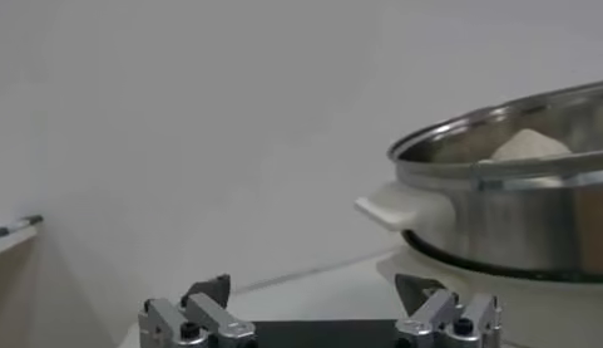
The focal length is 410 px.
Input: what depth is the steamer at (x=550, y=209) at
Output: 22.3 cm
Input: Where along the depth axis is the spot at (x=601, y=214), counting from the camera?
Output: 21.1 cm
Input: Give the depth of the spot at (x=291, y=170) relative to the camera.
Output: 67.1 cm
